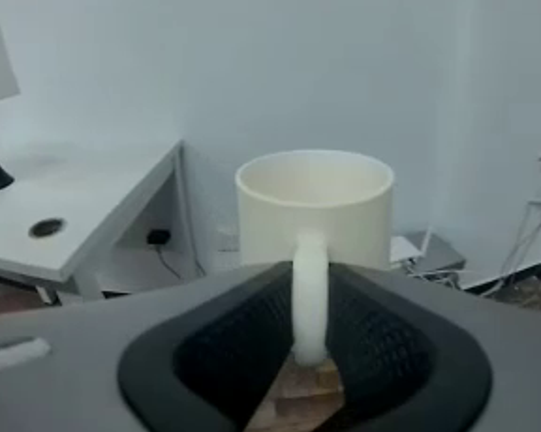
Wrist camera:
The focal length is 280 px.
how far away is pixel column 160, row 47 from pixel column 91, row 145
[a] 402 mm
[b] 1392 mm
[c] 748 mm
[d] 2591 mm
a

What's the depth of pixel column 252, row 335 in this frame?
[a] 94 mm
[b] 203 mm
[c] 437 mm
a

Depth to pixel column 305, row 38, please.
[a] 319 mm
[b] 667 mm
b

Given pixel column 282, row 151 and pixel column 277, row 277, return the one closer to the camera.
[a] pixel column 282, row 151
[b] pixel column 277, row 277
b

